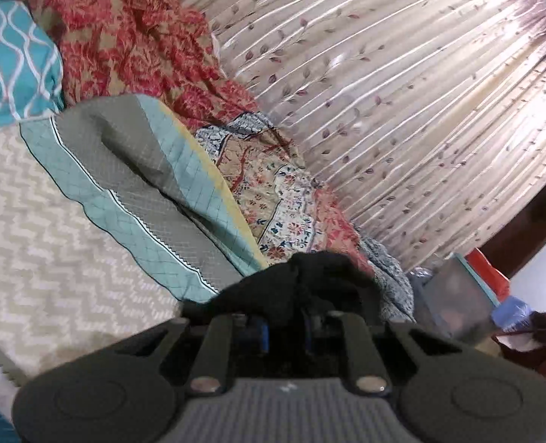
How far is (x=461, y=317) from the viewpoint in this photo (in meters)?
1.066

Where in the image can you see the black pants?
(319,277)

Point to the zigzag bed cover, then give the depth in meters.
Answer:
[54,239], 0.301 meters

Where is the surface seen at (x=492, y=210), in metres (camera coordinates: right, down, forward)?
(1.286, -0.082, 1.297)

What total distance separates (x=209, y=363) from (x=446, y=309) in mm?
1457

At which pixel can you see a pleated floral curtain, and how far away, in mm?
(395, 107), 1135 mm

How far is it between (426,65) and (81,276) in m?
1.453

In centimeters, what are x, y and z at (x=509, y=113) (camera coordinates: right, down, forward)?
(128.7, -62.7, 106.0)

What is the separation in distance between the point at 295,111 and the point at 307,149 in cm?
18.0

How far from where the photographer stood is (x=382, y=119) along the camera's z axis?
45.81 inches

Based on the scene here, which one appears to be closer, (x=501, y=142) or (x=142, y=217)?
(x=142, y=217)

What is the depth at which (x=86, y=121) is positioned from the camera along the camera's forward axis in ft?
1.526

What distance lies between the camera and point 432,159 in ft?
4.000

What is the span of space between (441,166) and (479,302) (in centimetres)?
70.0

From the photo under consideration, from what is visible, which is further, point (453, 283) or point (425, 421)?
point (453, 283)

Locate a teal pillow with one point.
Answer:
(8, 63)

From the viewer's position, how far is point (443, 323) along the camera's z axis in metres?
1.104

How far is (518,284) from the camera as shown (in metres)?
1.475

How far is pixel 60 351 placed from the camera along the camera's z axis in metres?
0.213

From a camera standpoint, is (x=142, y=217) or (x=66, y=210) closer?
(x=66, y=210)

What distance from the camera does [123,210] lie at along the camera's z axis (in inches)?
18.01
